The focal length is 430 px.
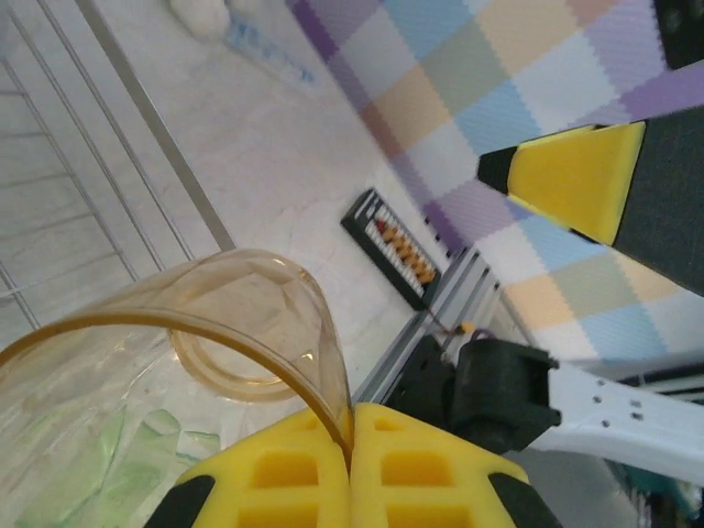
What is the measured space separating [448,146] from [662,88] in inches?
9.83

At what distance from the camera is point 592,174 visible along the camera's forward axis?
124 millimetres

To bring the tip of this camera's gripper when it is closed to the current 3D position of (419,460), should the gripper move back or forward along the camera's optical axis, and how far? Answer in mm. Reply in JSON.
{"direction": "back", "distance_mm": 22}

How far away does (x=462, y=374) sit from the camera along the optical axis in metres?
0.361

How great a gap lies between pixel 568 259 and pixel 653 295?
0.114 metres

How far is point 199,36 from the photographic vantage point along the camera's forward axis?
0.423m

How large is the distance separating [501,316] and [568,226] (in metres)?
0.556

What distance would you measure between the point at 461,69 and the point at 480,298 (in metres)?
0.311

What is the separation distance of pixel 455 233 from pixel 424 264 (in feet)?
0.590

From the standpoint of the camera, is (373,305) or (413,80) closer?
(373,305)

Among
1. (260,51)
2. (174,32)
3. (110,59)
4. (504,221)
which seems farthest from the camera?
(504,221)

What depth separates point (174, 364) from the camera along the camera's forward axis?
13.5 centimetres

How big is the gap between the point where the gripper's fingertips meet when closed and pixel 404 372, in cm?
37.4

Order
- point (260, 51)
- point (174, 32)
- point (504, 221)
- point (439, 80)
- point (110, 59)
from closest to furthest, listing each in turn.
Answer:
point (110, 59), point (174, 32), point (260, 51), point (439, 80), point (504, 221)

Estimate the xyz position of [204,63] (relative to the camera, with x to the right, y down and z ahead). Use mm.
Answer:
(-140, -199, 423)

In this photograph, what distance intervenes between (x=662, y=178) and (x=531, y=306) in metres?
0.591

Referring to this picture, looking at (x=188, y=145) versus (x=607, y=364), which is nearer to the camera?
(x=188, y=145)

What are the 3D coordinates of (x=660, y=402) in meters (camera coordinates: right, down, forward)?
(0.251, 0.109, 0.341)

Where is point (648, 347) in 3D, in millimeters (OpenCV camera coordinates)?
(428, 115, 604)

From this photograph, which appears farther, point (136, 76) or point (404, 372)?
point (404, 372)

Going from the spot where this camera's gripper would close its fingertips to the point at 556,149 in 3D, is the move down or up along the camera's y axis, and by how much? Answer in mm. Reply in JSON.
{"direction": "up", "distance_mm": 71}

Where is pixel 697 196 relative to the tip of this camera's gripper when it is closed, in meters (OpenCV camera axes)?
(0.093, -0.054, 0.021)

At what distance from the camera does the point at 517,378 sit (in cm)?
33.9

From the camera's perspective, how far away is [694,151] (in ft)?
0.368

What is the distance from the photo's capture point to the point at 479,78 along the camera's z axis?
552 mm

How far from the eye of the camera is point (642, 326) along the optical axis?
0.595 meters

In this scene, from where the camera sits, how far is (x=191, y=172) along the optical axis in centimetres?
36.9
